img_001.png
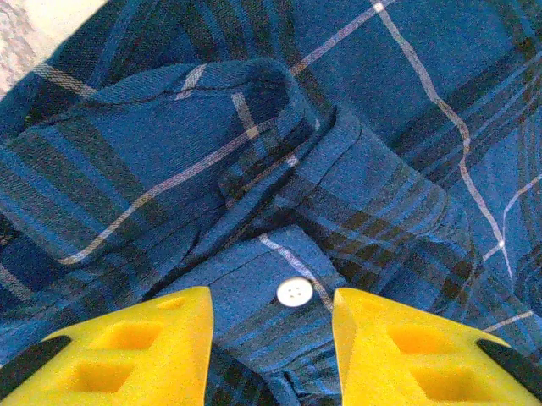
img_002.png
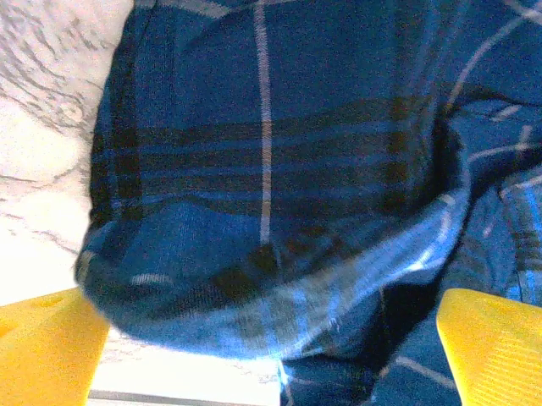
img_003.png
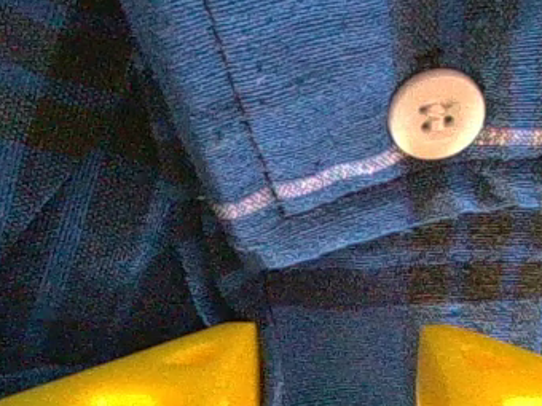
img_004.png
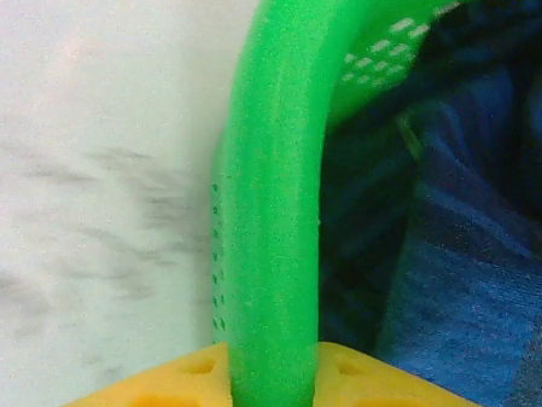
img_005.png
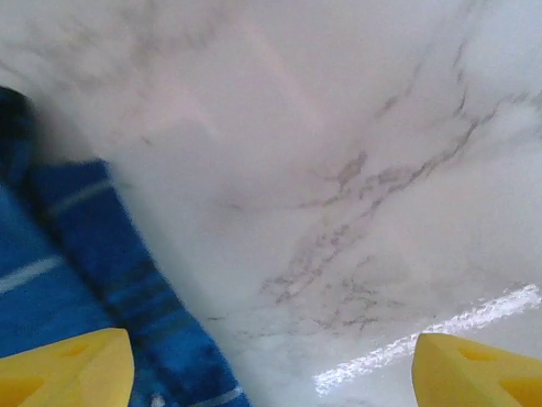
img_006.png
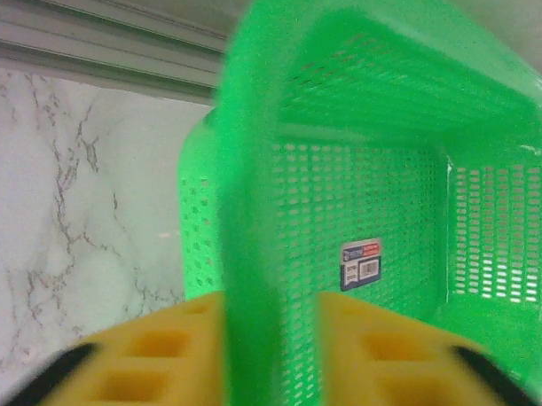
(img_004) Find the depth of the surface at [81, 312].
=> Approx. 0.148 m
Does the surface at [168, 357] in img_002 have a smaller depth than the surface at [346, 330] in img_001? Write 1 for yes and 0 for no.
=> 0
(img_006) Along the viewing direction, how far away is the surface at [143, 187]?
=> Approx. 0.192 m
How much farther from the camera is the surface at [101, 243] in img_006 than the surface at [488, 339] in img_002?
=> 0.106 m
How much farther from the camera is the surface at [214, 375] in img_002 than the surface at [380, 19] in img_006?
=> 0.068 m
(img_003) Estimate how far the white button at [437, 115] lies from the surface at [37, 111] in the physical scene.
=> Approx. 0.045 m
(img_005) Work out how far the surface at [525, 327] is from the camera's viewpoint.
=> Approx. 0.154 m
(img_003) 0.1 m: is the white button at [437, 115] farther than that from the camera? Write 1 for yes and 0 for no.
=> 0
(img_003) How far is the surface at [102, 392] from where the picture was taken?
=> Approx. 0.075 m
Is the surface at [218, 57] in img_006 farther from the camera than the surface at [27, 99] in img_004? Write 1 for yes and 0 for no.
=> 1
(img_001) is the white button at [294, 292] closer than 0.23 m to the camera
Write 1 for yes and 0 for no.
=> 1
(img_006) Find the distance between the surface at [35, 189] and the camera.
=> Approx. 0.162 m
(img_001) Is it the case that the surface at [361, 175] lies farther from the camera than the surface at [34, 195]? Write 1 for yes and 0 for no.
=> 1
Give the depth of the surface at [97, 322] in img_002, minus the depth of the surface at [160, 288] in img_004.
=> -0.071 m
